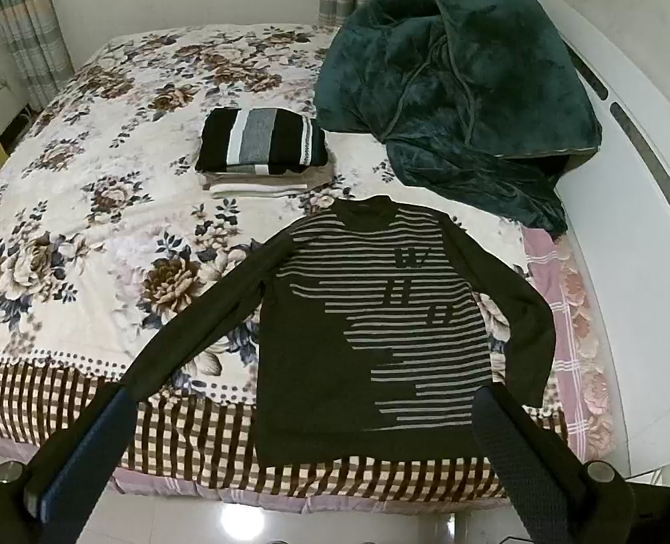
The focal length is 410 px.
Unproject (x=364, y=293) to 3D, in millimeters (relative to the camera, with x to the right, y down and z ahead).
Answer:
(59, 43, 809)

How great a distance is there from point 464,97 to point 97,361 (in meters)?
1.109

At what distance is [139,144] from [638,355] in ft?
4.498

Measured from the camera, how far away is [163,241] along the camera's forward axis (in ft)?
2.827

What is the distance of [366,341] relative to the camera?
749mm

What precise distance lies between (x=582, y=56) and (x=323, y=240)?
3.142 feet

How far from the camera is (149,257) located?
837 millimetres

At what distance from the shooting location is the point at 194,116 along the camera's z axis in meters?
1.111

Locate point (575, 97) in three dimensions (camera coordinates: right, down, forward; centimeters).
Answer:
(64.5, -45.0, 87.6)

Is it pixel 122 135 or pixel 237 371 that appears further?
pixel 122 135

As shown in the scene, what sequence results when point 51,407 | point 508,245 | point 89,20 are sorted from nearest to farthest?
1. point 51,407
2. point 508,245
3. point 89,20

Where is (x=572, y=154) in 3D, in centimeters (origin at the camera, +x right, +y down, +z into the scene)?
(68.0, -32.4, 98.9)

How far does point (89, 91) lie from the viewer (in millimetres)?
1203

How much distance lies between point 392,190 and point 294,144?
28.1 cm

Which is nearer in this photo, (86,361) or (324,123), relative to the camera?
(86,361)

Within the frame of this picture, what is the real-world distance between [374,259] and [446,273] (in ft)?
0.516

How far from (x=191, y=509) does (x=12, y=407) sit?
21.04 inches

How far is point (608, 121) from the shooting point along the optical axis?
84.5 centimetres

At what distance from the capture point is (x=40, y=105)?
176.8 cm

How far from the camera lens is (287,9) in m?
1.599

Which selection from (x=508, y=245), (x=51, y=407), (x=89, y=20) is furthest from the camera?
(x=89, y=20)

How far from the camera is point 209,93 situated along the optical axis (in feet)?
3.867

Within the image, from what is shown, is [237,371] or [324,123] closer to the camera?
[237,371]
